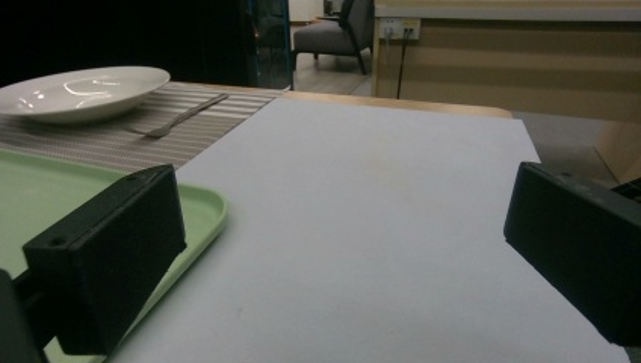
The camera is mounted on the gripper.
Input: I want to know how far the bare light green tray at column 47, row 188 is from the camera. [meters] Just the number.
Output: 0.278
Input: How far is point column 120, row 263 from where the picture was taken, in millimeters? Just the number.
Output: 66
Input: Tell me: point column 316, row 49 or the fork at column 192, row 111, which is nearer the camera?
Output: fork at column 192, row 111
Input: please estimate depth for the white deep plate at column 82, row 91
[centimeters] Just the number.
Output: 48.4
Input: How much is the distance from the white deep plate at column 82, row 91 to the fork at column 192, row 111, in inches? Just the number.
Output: 7.7
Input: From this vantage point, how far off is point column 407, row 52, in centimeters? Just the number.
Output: 144.4
